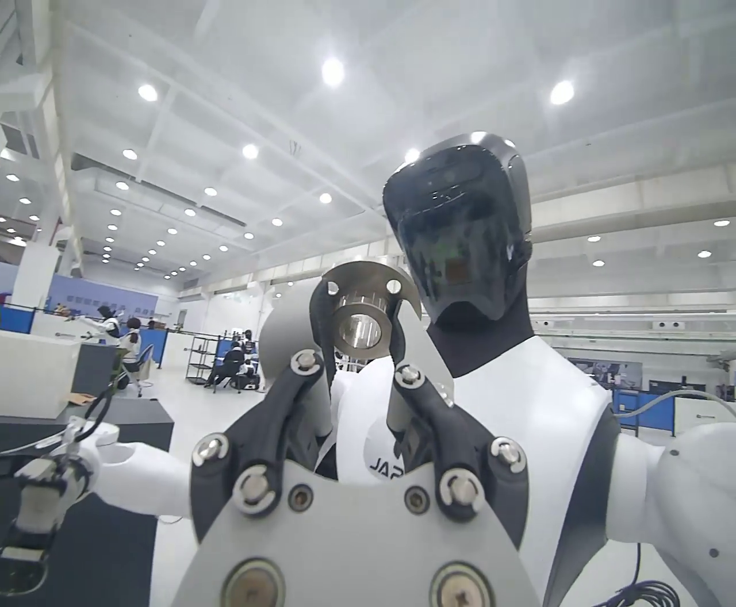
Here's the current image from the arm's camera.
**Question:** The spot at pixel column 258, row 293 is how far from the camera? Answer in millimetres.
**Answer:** 6748 millimetres

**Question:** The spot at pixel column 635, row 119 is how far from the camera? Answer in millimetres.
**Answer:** 2636 millimetres

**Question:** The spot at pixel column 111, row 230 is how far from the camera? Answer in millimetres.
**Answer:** 6226 millimetres

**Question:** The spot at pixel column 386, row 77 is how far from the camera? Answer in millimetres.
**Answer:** 2794 millimetres

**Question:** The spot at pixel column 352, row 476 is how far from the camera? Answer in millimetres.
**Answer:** 285 millimetres

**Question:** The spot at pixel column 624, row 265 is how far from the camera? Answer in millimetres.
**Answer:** 4302 millimetres

